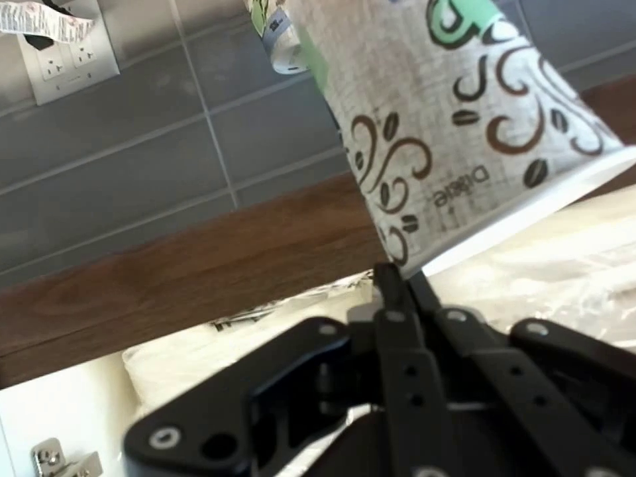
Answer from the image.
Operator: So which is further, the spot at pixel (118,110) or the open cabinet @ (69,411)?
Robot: The spot at pixel (118,110).
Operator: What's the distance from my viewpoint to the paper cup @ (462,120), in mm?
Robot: 128 mm.
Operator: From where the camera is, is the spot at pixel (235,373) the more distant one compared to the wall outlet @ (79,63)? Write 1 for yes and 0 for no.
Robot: 0
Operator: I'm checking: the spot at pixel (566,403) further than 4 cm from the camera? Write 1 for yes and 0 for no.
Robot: 1
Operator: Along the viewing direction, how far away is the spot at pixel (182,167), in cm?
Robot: 60.8 cm.
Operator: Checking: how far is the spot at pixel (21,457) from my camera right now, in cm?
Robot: 29.5 cm.
